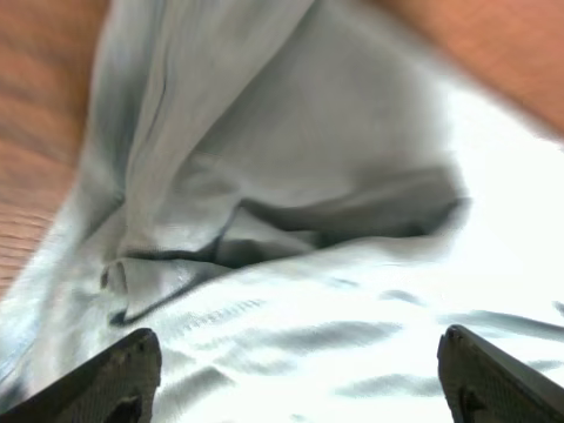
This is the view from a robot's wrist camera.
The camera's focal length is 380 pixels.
I want to know how far the surface at (273, 152) is from the surface at (105, 113). Report lengths in centimetres. Number only.
5.6
Estimate depth: the surface at (105, 113). Report lengths in centimetres. Number only.
12.2
what's the real distance the surface at (400, 178) to the surface at (254, 139)
Report lengths in centimetres. Number only.
6.2
Distance of the surface at (273, 152) from the lens? Report lengths in centimetres. Number only.
14.1
Camera-to-surface at (33, 187) range? Report lengths in centimetres. Number only.
12.0
Is the gap between the camera and the surface at (400, 178) smaller than 30 centimeters?
Yes
